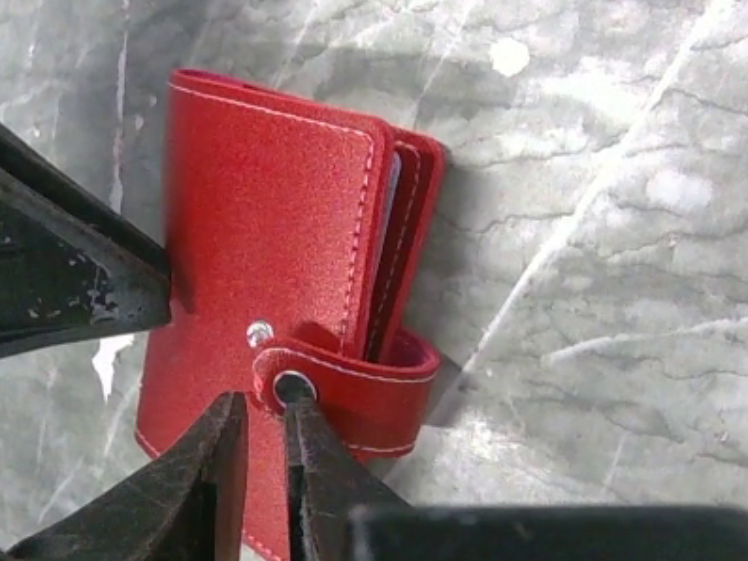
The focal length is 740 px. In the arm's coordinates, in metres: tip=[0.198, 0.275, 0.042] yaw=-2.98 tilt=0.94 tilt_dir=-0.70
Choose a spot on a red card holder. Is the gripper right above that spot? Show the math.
Red card holder: pixel (300, 202)
Spot straight below the gripper: (374, 370)
Error right in the image ≈ -0.003 m
Error up in the image ≈ 0.040 m
Image right, in the arm's axes = (cos(yaw), sin(yaw)) = (cos(-2.98), sin(-2.98)) = (-0.987, -0.161)
Image up, in the arm's axes = (-sin(yaw), cos(yaw)) = (0.161, -0.987)
Move = error right × image right + error up × image up = -0.003 × (-0.987, -0.161) + 0.040 × (0.161, -0.987) = (0.009, -0.039) m
Goal = tip + move = (0.198, 0.275) + (0.009, -0.039) = (0.207, 0.236) m
Length of the move = √(0.009² + (-0.039)²) = 0.040 m
Lined up (within 0.02 m)? 0.040 ≥ 0.02, so no
